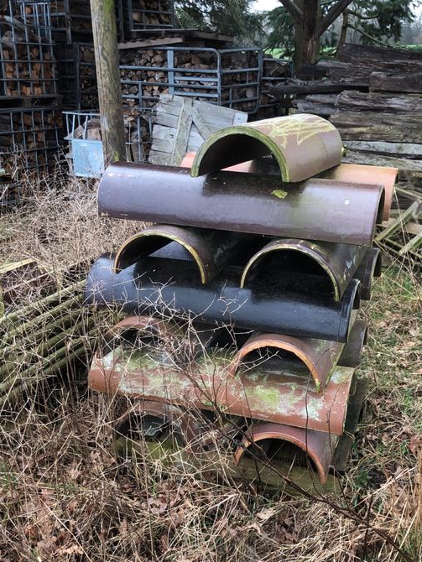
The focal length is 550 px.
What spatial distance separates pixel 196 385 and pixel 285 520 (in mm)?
909

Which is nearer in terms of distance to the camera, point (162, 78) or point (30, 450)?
point (30, 450)

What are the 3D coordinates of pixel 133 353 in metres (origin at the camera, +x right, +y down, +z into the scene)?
(-0.43, 0.41, 3.07)

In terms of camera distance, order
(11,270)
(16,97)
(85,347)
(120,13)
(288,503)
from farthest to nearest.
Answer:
(120,13) > (16,97) > (11,270) > (85,347) > (288,503)

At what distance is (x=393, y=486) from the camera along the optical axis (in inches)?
102

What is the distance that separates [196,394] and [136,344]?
590 millimetres

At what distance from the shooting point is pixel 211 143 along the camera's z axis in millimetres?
2666

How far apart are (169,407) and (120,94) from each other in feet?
14.6

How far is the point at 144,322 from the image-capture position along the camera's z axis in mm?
3088

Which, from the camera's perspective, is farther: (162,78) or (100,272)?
(162,78)

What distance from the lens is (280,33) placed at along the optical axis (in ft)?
56.5

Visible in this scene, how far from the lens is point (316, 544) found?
2.40 meters

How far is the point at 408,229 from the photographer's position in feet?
21.5

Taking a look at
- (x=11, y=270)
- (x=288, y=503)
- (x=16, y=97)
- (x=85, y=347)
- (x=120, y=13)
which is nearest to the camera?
(x=288, y=503)

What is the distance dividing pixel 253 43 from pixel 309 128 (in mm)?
16756

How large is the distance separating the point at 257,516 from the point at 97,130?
8.23 m

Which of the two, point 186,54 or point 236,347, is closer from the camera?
point 236,347

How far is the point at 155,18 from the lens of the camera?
42.4 feet

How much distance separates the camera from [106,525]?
106 inches

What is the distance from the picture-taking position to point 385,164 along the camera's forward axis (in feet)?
23.5

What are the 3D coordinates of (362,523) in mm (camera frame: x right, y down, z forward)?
(652, 1043, 2275)

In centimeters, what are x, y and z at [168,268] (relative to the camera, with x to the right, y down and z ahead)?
(-24, -7, 314)

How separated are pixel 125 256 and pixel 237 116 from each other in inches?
270
